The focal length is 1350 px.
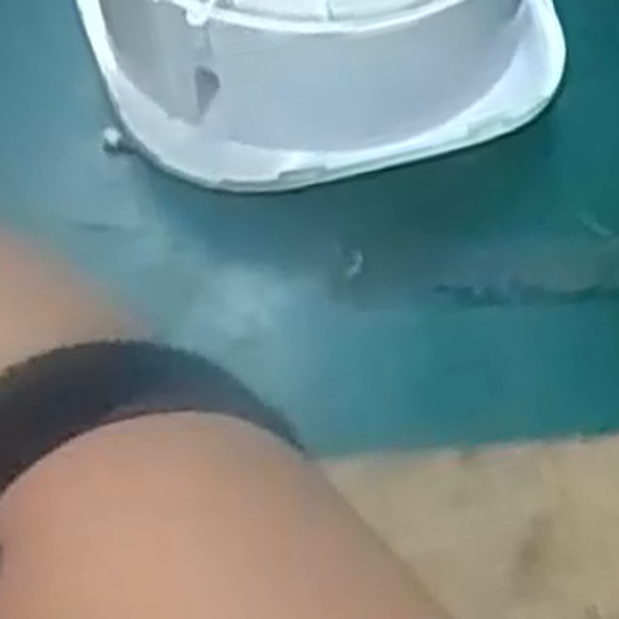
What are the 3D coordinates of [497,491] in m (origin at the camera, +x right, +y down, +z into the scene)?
(0.045, 0.044, 0.318)

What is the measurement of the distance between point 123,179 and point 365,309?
8.8 centimetres

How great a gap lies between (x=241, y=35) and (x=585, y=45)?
0.132 metres

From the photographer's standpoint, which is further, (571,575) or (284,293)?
(284,293)

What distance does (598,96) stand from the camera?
0.418 m

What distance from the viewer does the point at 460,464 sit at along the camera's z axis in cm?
32.2

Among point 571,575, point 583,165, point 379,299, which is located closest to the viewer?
point 571,575

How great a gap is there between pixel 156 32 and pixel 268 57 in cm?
3.2

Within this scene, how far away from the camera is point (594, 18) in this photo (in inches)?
17.58

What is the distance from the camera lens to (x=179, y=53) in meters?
0.373

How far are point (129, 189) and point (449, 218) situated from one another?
92 mm

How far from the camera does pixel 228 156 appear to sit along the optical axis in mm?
385

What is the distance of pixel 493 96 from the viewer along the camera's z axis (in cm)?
39.4

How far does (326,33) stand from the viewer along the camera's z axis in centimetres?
35.5

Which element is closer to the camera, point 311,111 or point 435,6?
point 435,6

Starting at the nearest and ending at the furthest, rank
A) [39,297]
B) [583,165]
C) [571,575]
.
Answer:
[39,297]
[571,575]
[583,165]

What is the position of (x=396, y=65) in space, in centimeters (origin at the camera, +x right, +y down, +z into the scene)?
(2.4, -6.6, 37.0)

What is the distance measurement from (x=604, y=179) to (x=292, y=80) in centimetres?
9.5

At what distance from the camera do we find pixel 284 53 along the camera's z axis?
1.197ft

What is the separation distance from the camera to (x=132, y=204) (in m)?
0.386

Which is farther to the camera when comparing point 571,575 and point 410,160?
point 410,160

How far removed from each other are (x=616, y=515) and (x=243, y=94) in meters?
0.161

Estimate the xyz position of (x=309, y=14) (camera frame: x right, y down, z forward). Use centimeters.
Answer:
(0.0, -7.6, 35.6)
